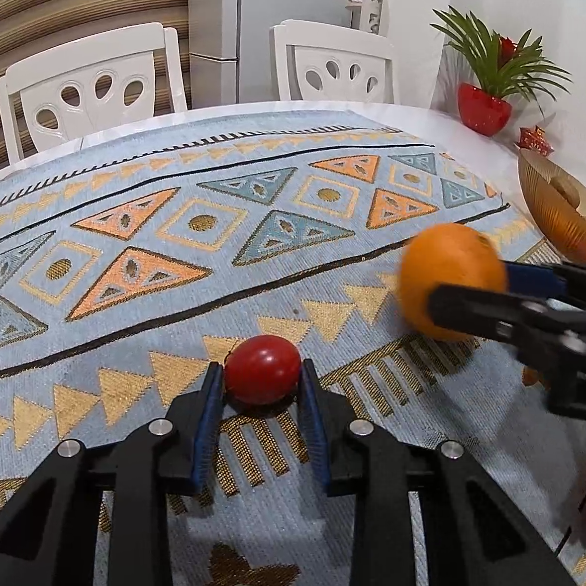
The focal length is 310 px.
Suppose the tomato @ 262,367 and the orange @ 447,253 swapped spots. In the image, which side of the orange @ 447,253 would the tomato @ 262,367 then be on: left or right?
A. right B. left
A

Working leftmost-first in the camera view, which should be grasped before the other, the tomato @ 262,367 or the orange @ 447,253?
A. the tomato B. the orange
A

Reading the photo right to left like a line of Arabic text, do you come to the patterned cloth @ 74,296 before or after the photo's centre?
A. after B. before
A

Which side of the frame should the arm head for if it wants to touch the patterned cloth @ 74,296: right or left?
A. right B. left
B

